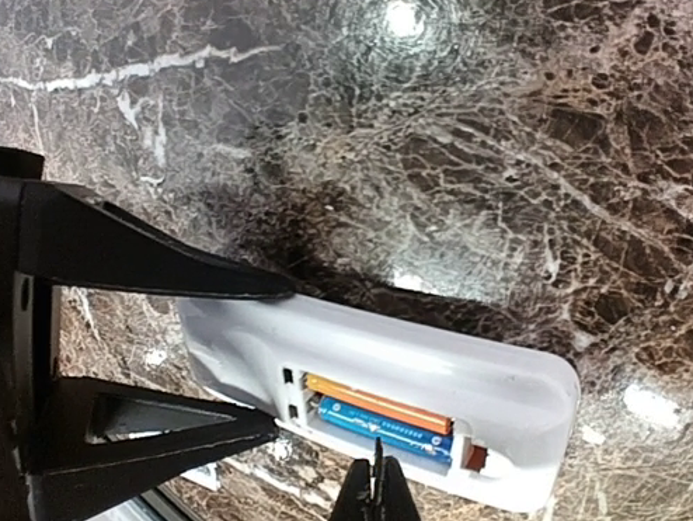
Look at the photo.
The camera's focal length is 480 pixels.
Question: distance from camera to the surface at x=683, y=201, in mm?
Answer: 89 mm

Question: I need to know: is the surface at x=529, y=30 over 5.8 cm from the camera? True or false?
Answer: True

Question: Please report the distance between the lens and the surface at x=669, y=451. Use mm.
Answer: 102 mm

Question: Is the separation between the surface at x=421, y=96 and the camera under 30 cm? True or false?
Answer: True

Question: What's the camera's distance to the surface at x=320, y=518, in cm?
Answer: 18.2 cm

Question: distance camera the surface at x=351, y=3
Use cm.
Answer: 12.0 cm

